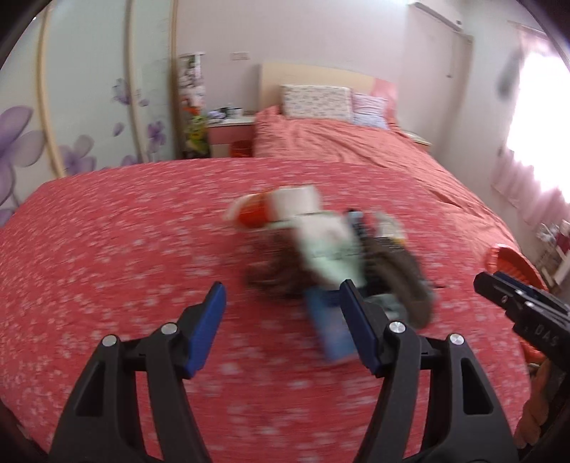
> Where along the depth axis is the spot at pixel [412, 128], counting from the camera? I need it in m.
2.179 metres or so.
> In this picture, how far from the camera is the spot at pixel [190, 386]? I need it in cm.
Maybe 13.0 centimetres.
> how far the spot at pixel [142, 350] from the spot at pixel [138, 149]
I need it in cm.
~169.0 centimetres
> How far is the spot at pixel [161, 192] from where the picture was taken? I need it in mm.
Its depth is about 331 millimetres.
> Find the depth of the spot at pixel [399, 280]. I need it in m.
Roughly 0.165 metres.
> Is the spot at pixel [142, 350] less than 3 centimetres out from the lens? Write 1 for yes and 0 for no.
0
